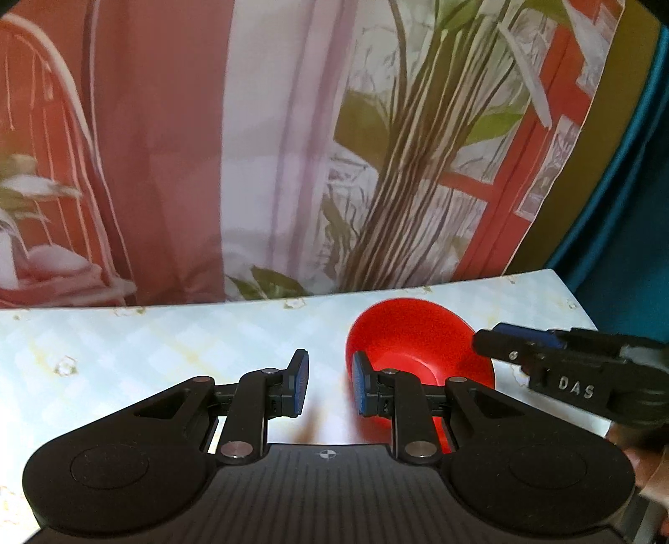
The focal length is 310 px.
what depth is the surface at x=144, y=65 at
Answer:
About 15.7 cm
Is the surface at x=504, y=508 located more distant from the camera compared to the surface at x=165, y=183? (Y/N)
Answer:
N
Need to know if the surface at x=123, y=149 is further from the camera than the surface at x=274, y=261. (Y/N)
Answer:
N
